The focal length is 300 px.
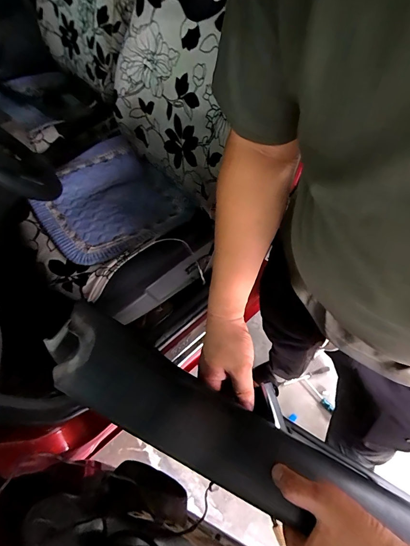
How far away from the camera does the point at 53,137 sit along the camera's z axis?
113.7 centimetres

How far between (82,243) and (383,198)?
2.669ft

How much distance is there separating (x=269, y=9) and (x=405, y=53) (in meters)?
0.12

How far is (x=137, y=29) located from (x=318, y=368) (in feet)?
4.19

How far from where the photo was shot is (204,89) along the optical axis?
2.496 ft

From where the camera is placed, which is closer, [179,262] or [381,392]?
[381,392]

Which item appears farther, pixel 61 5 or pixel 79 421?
pixel 61 5

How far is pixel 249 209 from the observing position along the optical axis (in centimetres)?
38.1

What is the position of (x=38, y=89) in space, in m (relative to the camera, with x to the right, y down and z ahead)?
(-0.776, -0.853, 1.398)

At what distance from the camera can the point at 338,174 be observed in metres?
0.23

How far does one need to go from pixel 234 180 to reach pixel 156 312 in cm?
71.5

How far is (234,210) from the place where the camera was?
1.259 feet

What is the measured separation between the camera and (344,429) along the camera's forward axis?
2.058 ft

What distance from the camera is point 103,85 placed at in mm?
1112

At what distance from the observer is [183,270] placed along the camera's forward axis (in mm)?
927

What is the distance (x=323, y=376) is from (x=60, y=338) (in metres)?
1.08

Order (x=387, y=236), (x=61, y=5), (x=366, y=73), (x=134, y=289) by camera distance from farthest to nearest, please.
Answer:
1. (x=61, y=5)
2. (x=134, y=289)
3. (x=387, y=236)
4. (x=366, y=73)

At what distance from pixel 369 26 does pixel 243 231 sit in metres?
0.24

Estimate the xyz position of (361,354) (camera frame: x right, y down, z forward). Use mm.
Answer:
(225, 117, 431)

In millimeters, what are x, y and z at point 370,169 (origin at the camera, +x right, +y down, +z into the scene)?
(109, -68, 198)

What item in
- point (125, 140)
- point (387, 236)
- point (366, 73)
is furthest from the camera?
point (125, 140)

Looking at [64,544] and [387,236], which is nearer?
[387,236]

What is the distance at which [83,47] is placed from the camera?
1.18m
